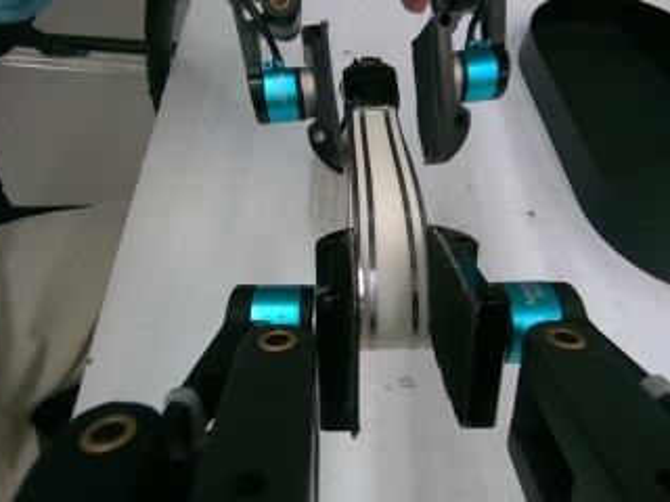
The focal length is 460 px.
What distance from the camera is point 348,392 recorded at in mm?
80

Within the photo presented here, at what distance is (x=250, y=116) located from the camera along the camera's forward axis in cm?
34.7

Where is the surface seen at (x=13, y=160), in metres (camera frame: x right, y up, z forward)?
(-0.852, 0.242, 1.215)

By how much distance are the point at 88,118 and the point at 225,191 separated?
124.7 centimetres

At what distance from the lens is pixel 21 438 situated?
391 mm

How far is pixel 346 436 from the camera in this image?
21.8 centimetres

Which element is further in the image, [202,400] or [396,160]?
[396,160]

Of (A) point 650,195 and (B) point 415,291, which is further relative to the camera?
(A) point 650,195

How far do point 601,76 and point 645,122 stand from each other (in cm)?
6.2

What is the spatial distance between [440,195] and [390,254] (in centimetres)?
22.8

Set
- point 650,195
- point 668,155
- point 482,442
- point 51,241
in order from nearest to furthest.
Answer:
point 482,442
point 650,195
point 668,155
point 51,241

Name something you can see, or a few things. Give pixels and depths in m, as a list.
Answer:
- strap (384, 241): 0.094 m

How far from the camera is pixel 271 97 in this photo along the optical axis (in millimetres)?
134

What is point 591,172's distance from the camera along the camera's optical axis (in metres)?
0.292

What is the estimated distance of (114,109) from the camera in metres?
1.343

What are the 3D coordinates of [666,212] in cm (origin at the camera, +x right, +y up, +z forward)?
(23.0, 2.7, 30.8)

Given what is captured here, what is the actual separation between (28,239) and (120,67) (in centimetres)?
122.6

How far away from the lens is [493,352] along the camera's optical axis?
0.075 meters
